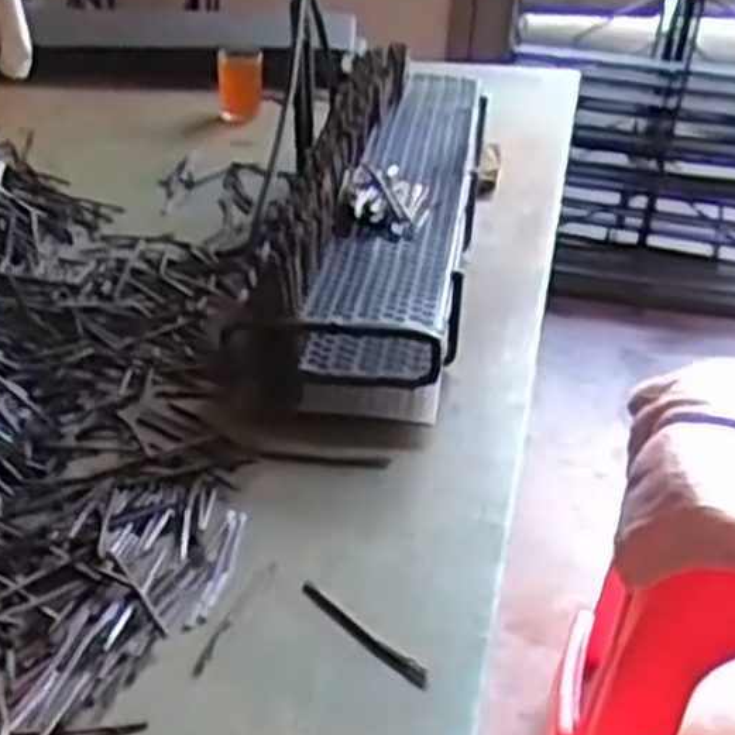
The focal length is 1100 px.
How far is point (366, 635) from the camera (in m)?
0.59
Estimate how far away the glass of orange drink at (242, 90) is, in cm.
135.0
